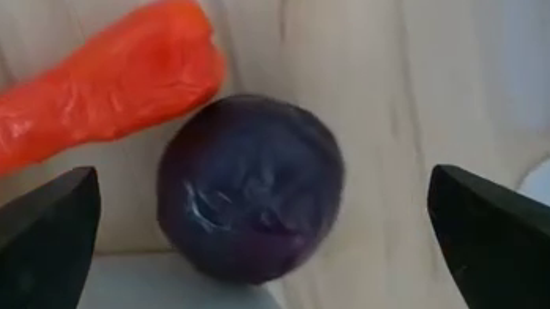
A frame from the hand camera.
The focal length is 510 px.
Q1. is a 0.1 m opening between the fingers too small for the dark purple round fruit at pixel (249, 188)?
A1. no

Q2. Tell me whether the orange carrot at pixel (37, 101) needs to go down or up in the image to reach the dark purple round fruit at pixel (249, 188).
A2. down

Q3. To be horizontally centred in the wrist-camera photo, does the orange carrot at pixel (37, 101) need to move right or left?
A3. right

Q4. In the photo, is the dark purple round fruit at pixel (249, 188) right or left of the orange carrot at pixel (37, 101)?
A4. right

